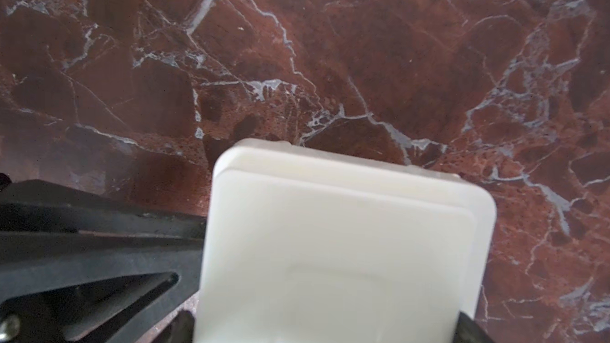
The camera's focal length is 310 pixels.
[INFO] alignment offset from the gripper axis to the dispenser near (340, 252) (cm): right by 0.5 / up by 2.5
